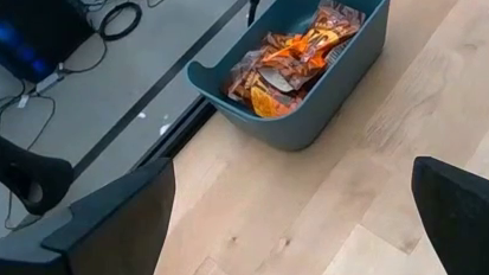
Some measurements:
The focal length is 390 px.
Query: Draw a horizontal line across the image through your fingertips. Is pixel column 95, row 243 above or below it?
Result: below
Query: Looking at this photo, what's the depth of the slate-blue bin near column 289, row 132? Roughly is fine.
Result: about 14 inches
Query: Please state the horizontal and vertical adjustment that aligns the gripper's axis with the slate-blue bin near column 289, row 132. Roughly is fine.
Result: 1 inch to the right / 3 inches down
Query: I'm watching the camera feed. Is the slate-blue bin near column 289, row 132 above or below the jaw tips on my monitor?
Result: above
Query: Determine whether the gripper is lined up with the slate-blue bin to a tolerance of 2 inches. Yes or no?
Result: no
